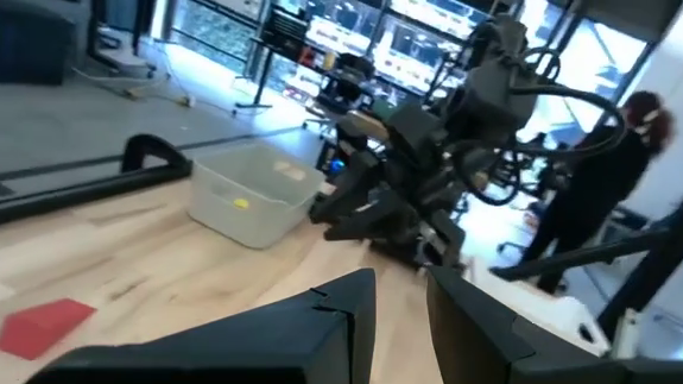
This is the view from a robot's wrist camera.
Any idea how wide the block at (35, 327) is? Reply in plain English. Best guess: 3.3 cm.
